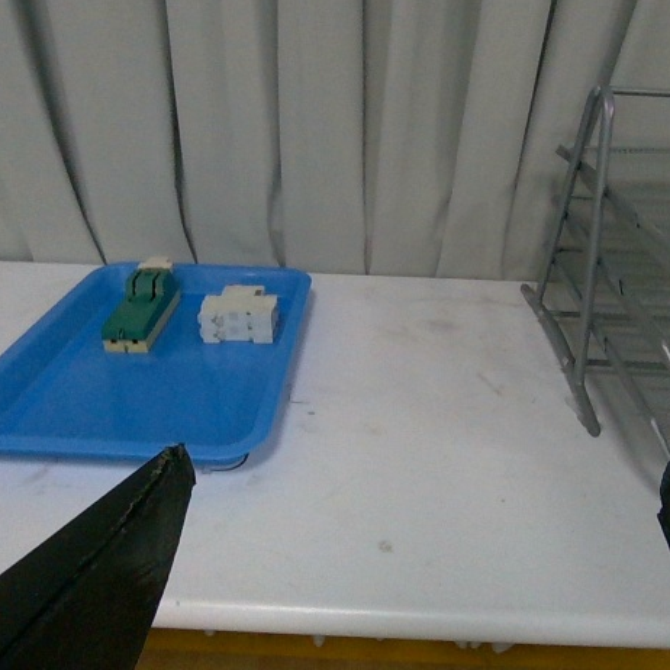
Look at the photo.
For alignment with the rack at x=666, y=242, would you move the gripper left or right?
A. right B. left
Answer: A.
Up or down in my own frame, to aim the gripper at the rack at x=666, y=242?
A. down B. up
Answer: A.
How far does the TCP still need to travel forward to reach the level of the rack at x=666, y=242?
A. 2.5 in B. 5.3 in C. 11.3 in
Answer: C.
